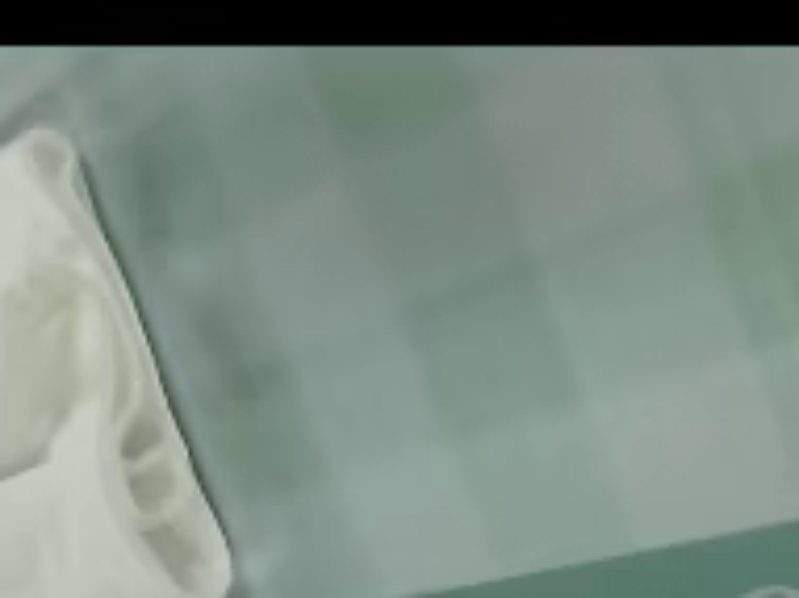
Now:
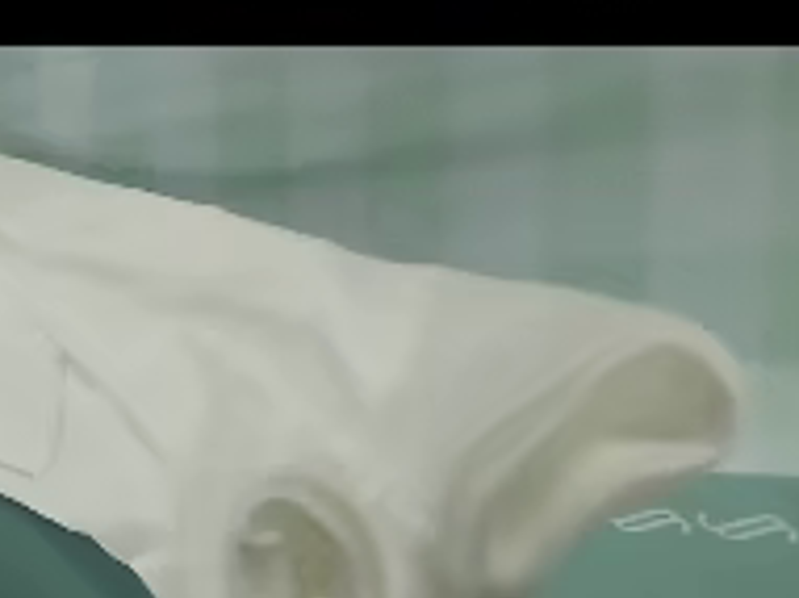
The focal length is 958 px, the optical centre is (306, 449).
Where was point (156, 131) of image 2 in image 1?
out of view
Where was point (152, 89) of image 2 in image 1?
out of view
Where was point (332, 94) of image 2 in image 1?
out of view
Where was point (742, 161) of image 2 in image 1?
[177, 324]
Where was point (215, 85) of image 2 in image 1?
out of view
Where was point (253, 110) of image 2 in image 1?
out of view
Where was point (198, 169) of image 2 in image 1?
out of view
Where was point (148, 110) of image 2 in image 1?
out of view
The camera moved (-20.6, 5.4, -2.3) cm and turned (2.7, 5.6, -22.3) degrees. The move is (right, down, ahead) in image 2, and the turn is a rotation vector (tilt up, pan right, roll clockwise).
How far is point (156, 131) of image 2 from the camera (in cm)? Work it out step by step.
In image 1: out of view, so can't triangulate
Estimated depth ≈ 46.8 cm
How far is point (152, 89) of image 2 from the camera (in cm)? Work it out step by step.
In image 1: out of view, so can't triangulate
Estimated depth ≈ 46.8 cm
